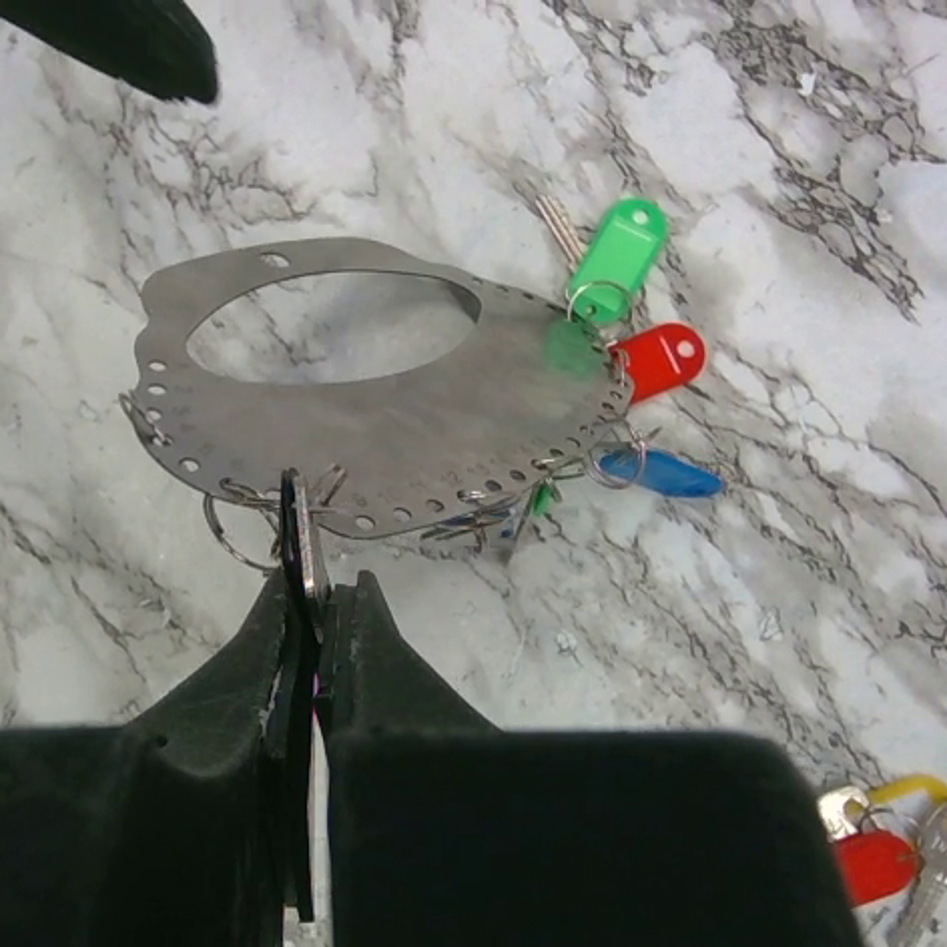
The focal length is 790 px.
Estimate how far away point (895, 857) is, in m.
0.25
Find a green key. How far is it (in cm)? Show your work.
Pixel: (630, 235)
Edge pixels: (587, 316), (649, 204)
Size in the image = √((649 - 587)² + (316 - 204)²) = 128 px
Actual size ≈ 4.7 cm
Distance = focal length × actual size / size in the image = 790 × 4.7 / 128 = 29.0 cm
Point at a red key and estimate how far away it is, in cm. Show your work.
Pixel: (663, 356)
Edge pixels: (650, 328), (673, 388)
Size in the image = √((673 - 650)² + (388 - 328)²) = 64 px
Actual size ≈ 2.2 cm
Distance = focal length × actual size / size in the image = 790 × 2.2 / 64 = 27.2 cm
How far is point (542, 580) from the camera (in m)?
0.27
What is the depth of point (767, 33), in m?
0.28
